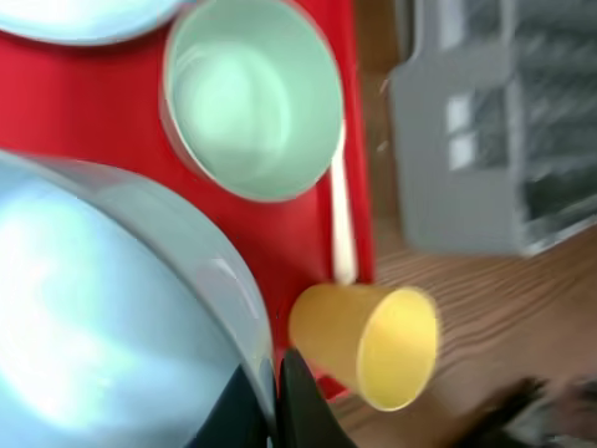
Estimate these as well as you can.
Can you estimate how far the surface at (x=396, y=281) is from the surface at (x=302, y=101)?
Options: 8 inches | 16 inches
Answer: 8 inches
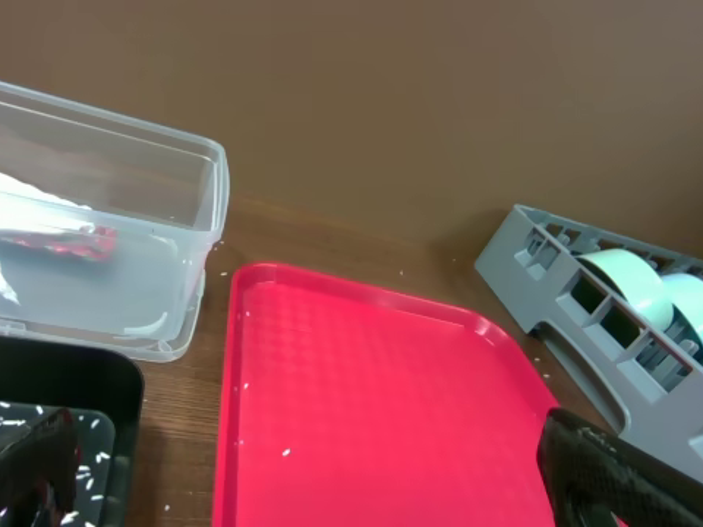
Can you estimate how far the surface at (x=281, y=268) is from the surface at (x=169, y=186)?
Options: 5 inches | 2 inches
Answer: 5 inches
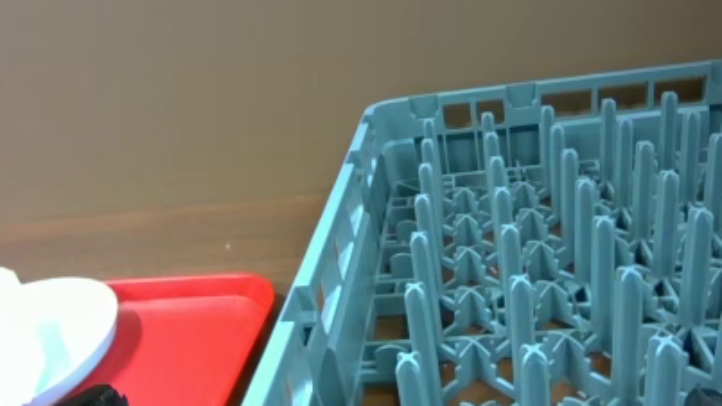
Can you estimate how far the surface at (x=600, y=108) is from the surface at (x=178, y=24)?
Options: 16 inches | 12 inches
Answer: 16 inches
